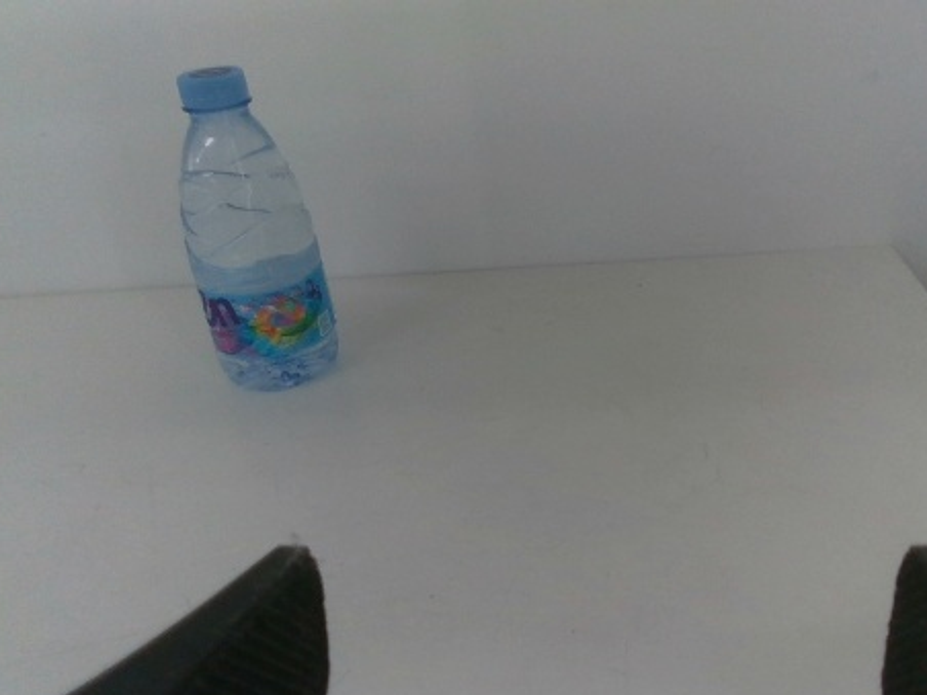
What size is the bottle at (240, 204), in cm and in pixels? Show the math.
True span ≈ 16.9 cm
Opposite edges: (203, 69), (290, 386)
Apparent span = √((290 − 203)² + (386 − 69)²) = 329 px
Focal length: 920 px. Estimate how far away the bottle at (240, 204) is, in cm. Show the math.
Distance = focal length × true span ÷ apparent span = 920 × 16.9 ÷ 329 = 47.3 cm
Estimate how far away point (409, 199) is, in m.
0.624
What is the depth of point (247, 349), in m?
0.500
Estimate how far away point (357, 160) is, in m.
0.609
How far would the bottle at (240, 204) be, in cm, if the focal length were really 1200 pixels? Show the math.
Distance = focal length × true span ÷ apparent span = 1200 × 16.9 ÷ 329 = 61.6 cm
